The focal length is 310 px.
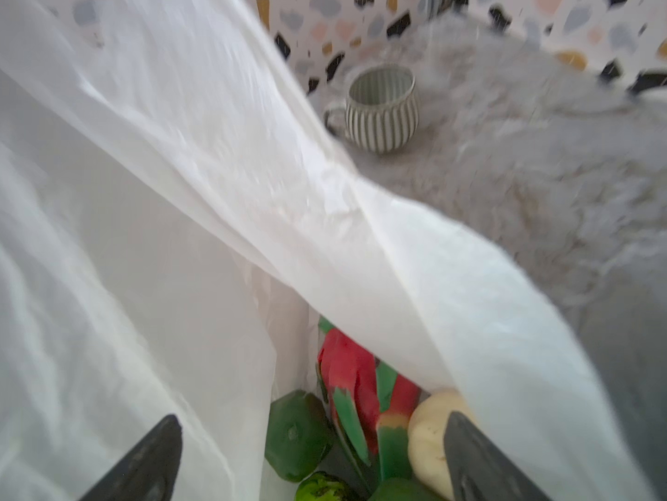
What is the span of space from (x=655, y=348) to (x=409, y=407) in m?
0.23

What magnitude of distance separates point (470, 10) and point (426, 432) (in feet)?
2.23

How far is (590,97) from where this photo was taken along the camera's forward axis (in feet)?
1.42

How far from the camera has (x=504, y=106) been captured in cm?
45.7

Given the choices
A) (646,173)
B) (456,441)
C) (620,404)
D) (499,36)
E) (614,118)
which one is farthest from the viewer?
(499,36)

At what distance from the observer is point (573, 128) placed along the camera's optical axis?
0.42 meters

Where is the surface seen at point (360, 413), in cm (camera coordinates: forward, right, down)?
(23.7, 2.0, 11.6)

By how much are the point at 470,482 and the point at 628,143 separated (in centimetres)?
47.4

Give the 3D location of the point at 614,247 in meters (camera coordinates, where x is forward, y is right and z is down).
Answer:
(0.338, 0.286, -0.002)

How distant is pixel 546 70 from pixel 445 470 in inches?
20.51

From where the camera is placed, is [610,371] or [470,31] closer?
[610,371]

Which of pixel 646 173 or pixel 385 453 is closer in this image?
pixel 385 453

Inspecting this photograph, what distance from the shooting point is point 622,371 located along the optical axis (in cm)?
28.7

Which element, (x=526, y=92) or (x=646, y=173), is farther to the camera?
(x=526, y=92)

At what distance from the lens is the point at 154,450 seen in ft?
0.24

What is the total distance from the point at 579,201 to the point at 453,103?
0.698 ft

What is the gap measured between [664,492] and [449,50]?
567 millimetres

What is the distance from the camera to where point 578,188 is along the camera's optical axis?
1.237 ft

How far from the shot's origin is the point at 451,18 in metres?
0.58

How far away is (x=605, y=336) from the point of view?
0.30m

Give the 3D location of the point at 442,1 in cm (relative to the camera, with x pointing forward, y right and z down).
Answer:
(61.7, 20.8, -44.9)

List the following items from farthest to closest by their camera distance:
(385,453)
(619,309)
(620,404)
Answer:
(619,309), (620,404), (385,453)

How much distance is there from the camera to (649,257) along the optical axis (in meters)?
0.33
